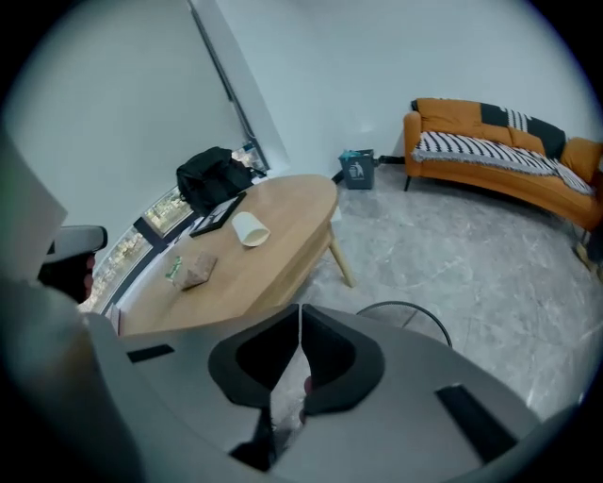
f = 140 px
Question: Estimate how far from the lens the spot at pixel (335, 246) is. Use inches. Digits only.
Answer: 16.1

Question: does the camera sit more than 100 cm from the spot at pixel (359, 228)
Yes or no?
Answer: no

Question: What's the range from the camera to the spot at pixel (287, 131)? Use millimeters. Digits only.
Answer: 775

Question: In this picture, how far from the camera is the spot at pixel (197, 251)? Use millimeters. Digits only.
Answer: 308

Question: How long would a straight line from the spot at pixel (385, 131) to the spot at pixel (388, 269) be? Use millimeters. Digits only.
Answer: 1374

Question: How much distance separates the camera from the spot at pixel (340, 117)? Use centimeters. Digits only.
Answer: 108.4

